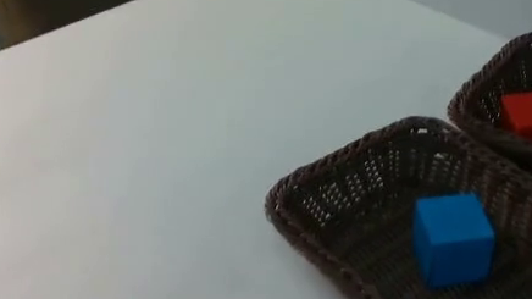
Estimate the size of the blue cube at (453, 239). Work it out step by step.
Real span ≈ 6.9 cm
Edge pixels: (449, 195), (459, 285)
Span in the image = √((459 − 449)² + (285 − 195)²) = 91 px
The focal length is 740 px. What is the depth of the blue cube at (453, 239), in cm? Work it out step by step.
Distance from the camera = focal length × real span ÷ span in the image = 740 × 6.9 ÷ 91 = 56.1 cm
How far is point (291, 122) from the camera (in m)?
0.781
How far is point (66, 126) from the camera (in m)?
0.786
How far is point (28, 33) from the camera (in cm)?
148.7
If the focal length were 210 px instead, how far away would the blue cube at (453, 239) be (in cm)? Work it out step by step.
Distance from the camera = focal length × real span ÷ span in the image = 210 × 6.9 ÷ 91 = 15.9 cm
